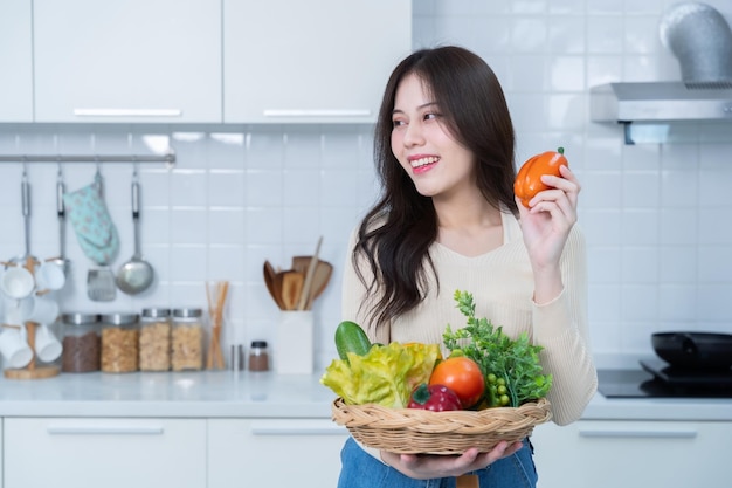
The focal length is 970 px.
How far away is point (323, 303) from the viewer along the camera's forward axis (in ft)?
10.7

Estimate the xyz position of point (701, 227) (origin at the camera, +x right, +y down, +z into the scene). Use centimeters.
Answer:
(111, -5, 321)

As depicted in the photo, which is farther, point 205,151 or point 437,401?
point 205,151

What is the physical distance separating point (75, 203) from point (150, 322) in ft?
1.55

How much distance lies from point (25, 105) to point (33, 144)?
0.43 m

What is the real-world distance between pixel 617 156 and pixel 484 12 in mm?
649

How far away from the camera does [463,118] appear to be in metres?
1.74

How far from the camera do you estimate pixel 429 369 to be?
151 centimetres

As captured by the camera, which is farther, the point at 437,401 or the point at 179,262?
the point at 179,262

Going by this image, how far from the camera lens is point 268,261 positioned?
10.5 feet

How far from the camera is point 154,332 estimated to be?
123 inches

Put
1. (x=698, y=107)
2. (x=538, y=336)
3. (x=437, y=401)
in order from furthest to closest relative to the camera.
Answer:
1. (x=698, y=107)
2. (x=538, y=336)
3. (x=437, y=401)

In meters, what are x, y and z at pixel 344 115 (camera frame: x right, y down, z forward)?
(-0.06, -0.38, 2.85)

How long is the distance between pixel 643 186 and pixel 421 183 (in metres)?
1.69

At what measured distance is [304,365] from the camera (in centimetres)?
310

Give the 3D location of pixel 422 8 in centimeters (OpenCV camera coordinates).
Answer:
(19, -77, 319)

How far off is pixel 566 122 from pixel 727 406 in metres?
1.08

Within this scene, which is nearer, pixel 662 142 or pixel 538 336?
pixel 538 336

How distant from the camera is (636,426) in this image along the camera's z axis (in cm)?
263

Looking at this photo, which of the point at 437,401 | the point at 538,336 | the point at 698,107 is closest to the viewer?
the point at 437,401

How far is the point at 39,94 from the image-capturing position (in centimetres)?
285

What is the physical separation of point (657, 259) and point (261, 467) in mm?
1486

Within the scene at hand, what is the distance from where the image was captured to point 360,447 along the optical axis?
1.85m
